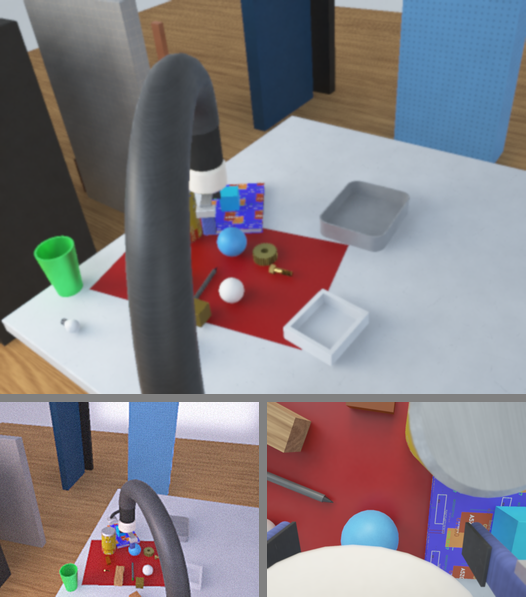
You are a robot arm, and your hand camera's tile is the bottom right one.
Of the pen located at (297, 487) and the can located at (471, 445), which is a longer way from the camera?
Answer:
Between the pen located at (297, 487) and the can located at (471, 445), the more distant from the lens is the pen.
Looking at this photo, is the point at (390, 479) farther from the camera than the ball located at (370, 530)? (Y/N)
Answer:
Y
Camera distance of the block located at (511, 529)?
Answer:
The distance from the camera to the block located at (511, 529) comes out to 16 cm.
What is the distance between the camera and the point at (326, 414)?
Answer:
Seen from the camera, the point at (326, 414) lies at a depth of 18 cm.
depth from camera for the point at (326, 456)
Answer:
Measured from the camera, the point at (326, 456) is 19 cm away.
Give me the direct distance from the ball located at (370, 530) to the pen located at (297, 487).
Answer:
The pen located at (297, 487) lies at a distance from the ball located at (370, 530) of about 10 cm.
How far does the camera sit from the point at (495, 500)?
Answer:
The distance from the camera to the point at (495, 500) comes out to 18 cm.
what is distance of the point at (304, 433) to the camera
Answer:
The distance between the lens and the point at (304, 433) is 18 cm.
